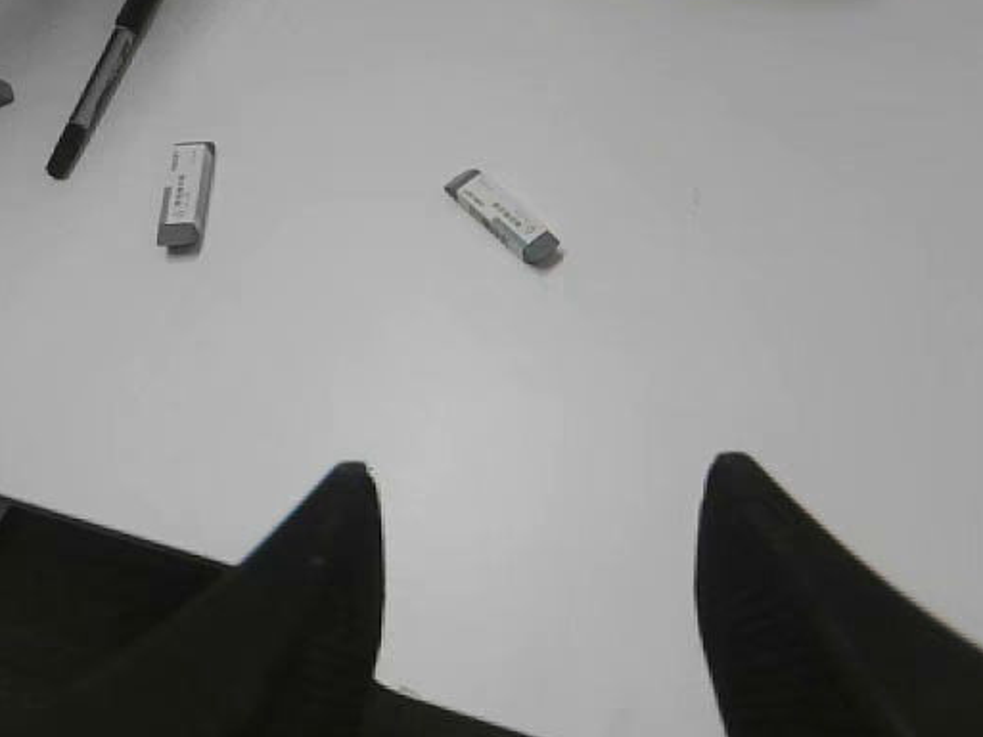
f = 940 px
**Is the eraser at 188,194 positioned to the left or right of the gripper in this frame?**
For the eraser at 188,194, it's left.

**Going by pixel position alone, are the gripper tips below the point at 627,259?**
Yes.

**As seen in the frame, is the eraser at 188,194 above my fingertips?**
Yes.

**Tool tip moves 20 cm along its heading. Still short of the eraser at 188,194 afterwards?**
yes

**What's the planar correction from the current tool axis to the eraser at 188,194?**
Move the gripper 15.1 cm left and 4.3 cm down.

